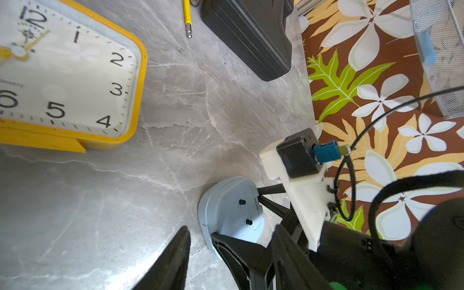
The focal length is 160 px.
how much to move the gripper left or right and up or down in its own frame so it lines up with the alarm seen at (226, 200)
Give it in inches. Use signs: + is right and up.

(-0.2, -2.6)

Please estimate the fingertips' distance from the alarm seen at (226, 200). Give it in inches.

4.4

